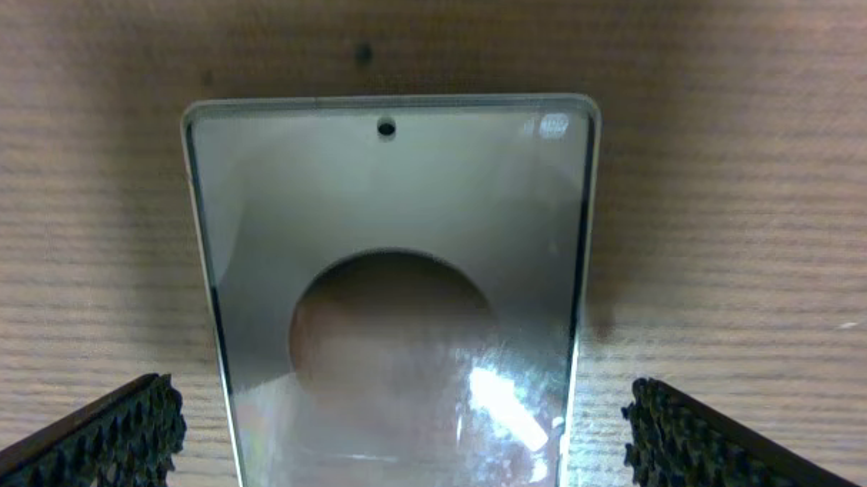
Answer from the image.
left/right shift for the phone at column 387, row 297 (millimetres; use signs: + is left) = +4
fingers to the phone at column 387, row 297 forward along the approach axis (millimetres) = 12
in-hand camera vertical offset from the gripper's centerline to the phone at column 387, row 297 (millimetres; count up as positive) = +18
